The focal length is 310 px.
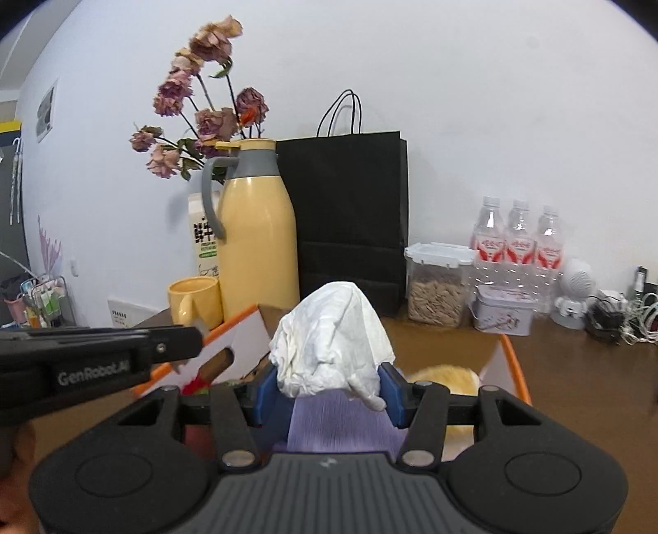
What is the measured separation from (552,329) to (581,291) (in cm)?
9.9

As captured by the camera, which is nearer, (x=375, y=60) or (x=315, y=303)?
(x=315, y=303)

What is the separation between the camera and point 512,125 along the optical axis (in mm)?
446

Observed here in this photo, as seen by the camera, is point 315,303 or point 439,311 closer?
point 315,303

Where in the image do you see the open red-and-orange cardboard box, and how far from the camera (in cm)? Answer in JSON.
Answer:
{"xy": [516, 370], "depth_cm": 24.1}

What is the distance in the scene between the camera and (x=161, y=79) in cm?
66.8

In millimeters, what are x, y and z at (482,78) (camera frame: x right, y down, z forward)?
(301, -430, 430)

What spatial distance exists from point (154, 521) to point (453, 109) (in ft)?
2.159

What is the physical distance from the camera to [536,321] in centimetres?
50.1

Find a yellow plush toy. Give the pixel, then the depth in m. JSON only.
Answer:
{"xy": [448, 376], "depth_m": 0.218}

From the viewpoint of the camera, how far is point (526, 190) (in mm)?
481

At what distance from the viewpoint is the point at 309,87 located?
0.558 meters

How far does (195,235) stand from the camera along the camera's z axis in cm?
56.2

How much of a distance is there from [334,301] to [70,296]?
1.894 meters

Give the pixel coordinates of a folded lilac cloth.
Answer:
[341,423]

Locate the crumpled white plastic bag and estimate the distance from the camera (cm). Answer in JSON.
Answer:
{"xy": [329, 333], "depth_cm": 12.4}

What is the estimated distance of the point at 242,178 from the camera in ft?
1.422

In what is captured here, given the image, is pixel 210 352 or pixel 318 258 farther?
pixel 318 258

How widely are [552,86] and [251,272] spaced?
2.272ft

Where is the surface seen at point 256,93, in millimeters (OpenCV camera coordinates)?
(-128, -354, 437)

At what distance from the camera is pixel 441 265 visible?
0.459 meters
